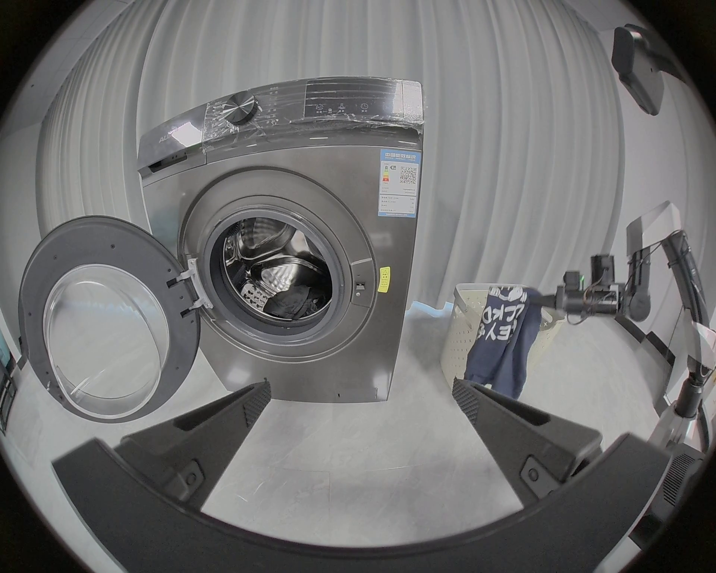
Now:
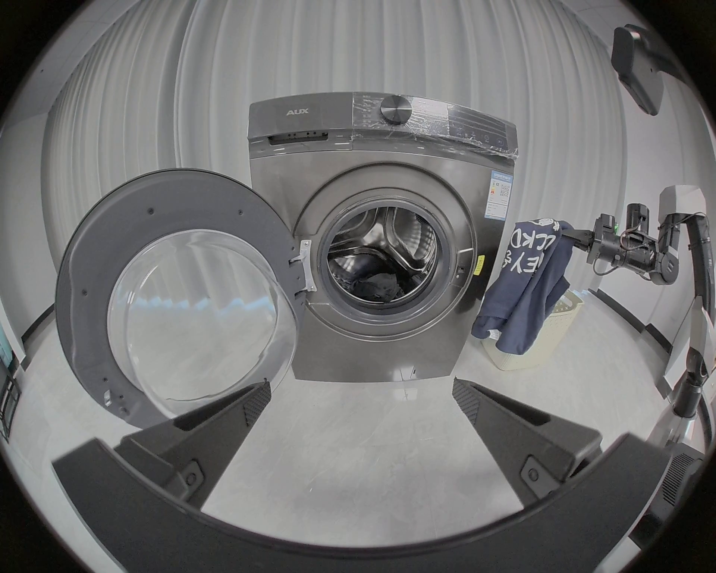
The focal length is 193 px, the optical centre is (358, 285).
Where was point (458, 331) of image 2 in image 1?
[379, 357]
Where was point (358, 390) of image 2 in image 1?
[284, 408]
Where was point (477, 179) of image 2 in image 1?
[359, 167]
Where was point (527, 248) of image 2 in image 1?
moved
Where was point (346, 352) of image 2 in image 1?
[259, 369]
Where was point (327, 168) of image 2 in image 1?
[191, 187]
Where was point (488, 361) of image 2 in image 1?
[443, 384]
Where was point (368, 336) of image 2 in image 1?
[274, 355]
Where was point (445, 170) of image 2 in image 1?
[308, 162]
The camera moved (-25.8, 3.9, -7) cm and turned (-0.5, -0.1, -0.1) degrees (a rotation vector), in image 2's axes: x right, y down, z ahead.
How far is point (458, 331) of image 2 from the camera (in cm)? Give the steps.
Match in image 1: (379, 357)
Lens distortion: too large to triangulate
Depth ≈ 55.5 cm
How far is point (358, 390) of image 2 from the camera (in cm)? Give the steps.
Match in image 1: (284, 408)
Lens distortion: too large to triangulate
Depth ≈ 64.9 cm
